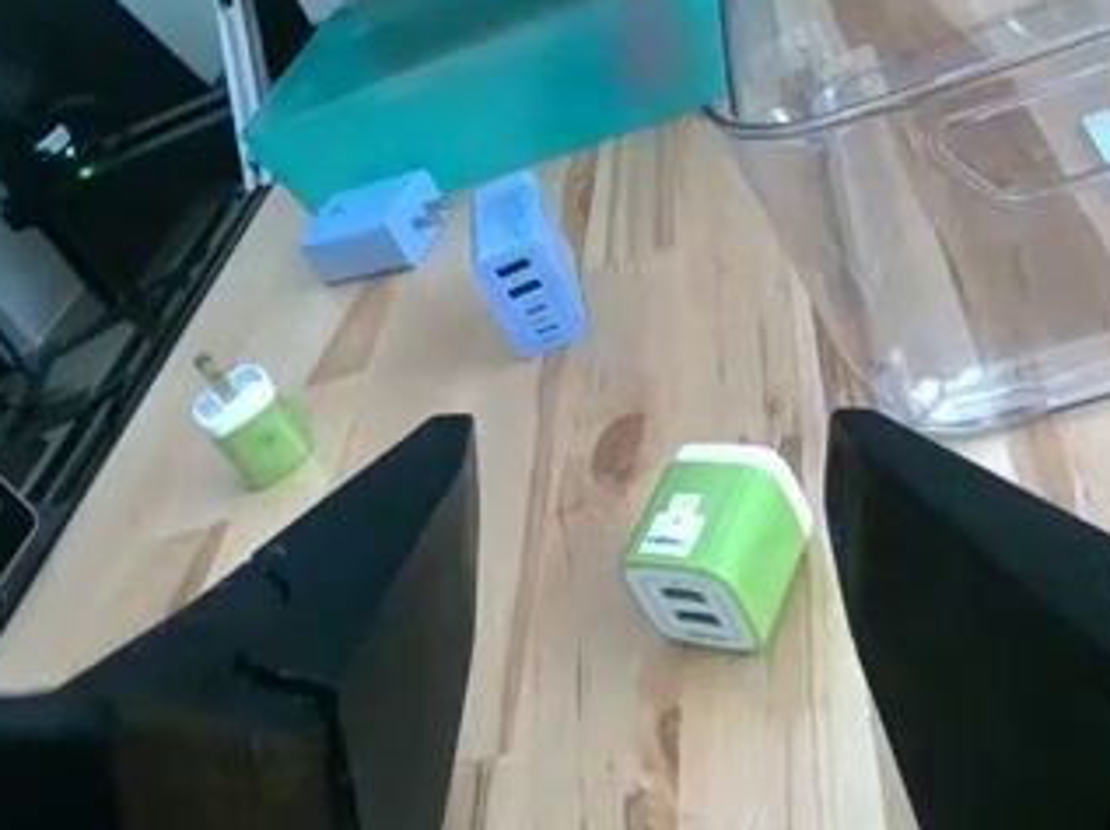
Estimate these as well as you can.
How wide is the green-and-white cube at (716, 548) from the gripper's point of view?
1.6 in.

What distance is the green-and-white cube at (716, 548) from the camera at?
10.3 in.

